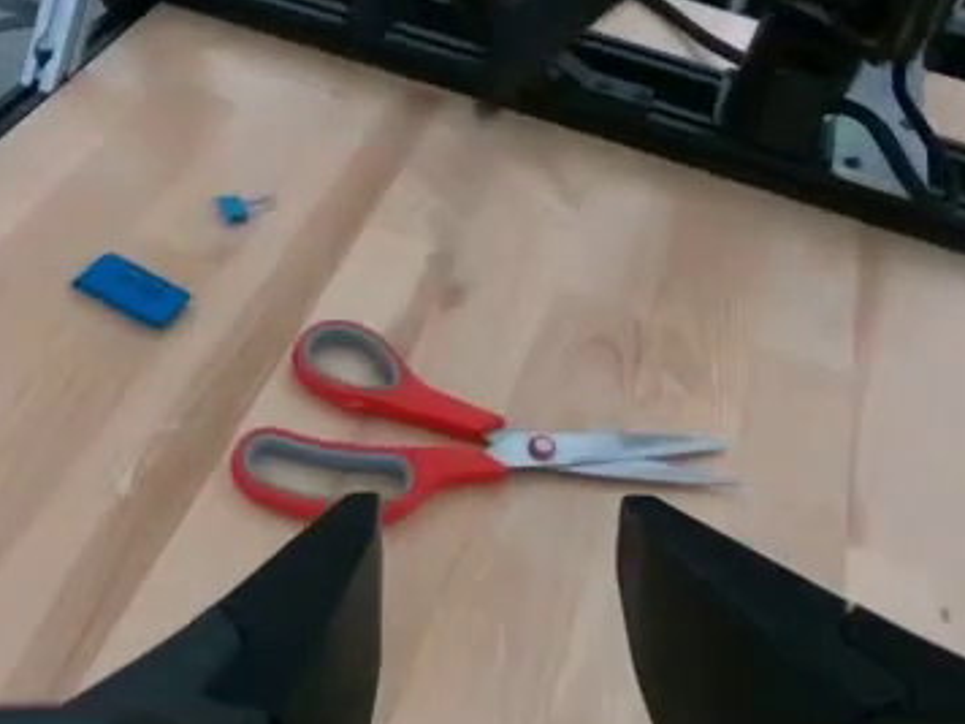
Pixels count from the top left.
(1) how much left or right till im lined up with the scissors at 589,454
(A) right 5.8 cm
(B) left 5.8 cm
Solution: A
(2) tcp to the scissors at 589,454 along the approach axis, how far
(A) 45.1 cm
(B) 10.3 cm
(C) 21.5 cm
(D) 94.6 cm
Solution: C
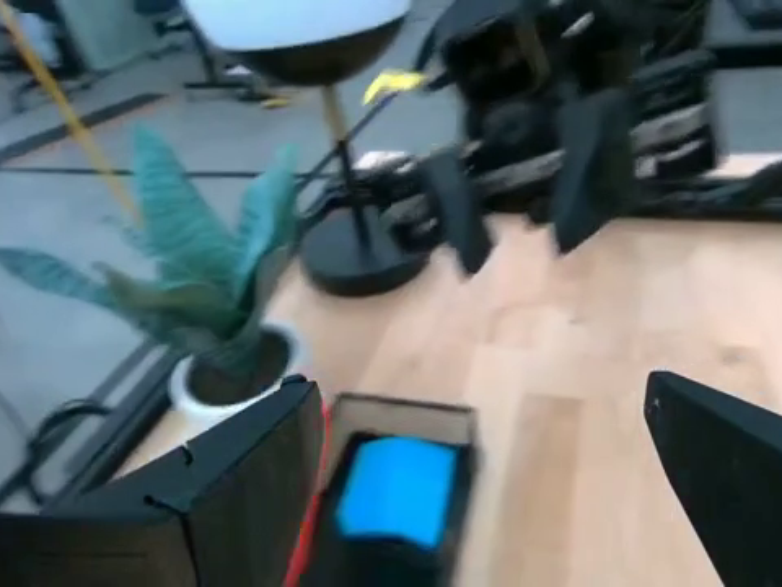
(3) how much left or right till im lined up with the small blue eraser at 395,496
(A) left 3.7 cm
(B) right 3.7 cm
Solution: A
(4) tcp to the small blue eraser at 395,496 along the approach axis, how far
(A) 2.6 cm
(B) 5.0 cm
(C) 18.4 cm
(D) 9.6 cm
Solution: C
